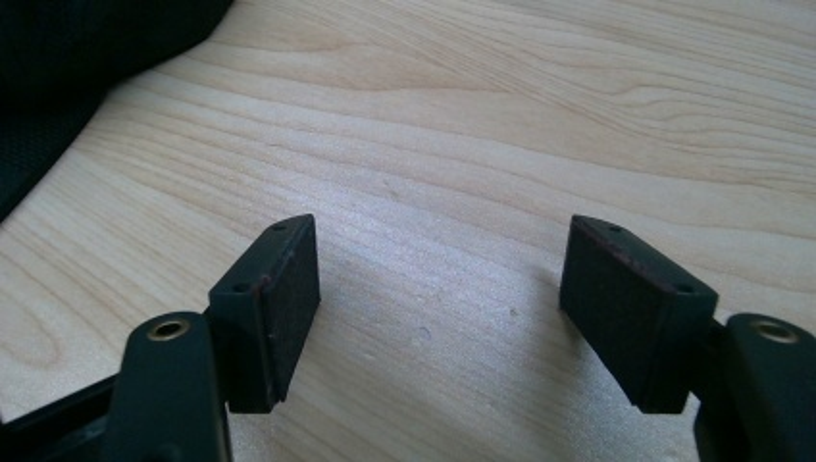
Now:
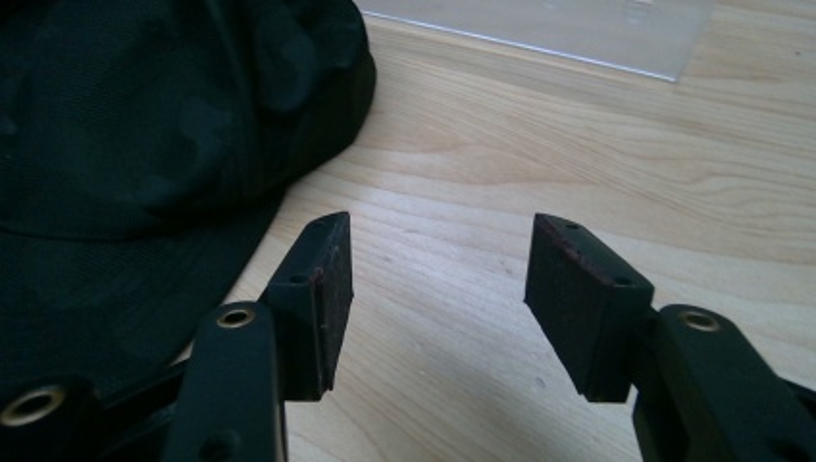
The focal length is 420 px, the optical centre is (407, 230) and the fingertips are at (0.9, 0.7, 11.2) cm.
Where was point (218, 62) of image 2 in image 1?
out of view
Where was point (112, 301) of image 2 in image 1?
out of view
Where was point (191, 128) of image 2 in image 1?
out of view
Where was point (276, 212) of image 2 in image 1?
[87, 121]
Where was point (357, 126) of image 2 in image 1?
[214, 18]
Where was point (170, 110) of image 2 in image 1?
out of view
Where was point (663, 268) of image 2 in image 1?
[583, 189]
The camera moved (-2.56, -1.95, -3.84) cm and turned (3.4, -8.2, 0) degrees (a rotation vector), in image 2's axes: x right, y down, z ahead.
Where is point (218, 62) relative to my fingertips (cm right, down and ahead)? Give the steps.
Same point in image 1: out of view, so can't triangulate
Depth by eye ≈ 15.8 cm
Right of the camera = (x - centre x) * depth / focal length = (218 - 407) * 15.8 / 420 = -7.1 cm
Down from the camera = (y - centre y) * depth / focal length = (62 - 230) * 15.8 / 420 = -6.3 cm
Offset = (right, down, depth) - fingertips = (-7.1, -6.3, 15.8) - (0.9, 0.7, 11.2) = (-8.0, -7.0, 4.6) cm
Is that point where the fingertips would close? no
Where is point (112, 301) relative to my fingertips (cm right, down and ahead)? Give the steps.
Same point in image 1: out of view, so can't triangulate
Depth by eye ≈ 16.2 cm
Right of the camera = (x - centre x) * depth / focal length = (112 - 407) * 16.2 / 420 = -11.4 cm
Down from the camera = (y - centre y) * depth / focal length = (301 - 230) * 16.2 / 420 = 2.7 cm
Offset = (right, down, depth) - fingertips = (-11.4, 2.7, 16.2) - (0.9, 0.7, 11.2) = (-12.3, 2.0, 5.0) cm
Is that point where the fingertips would close? no
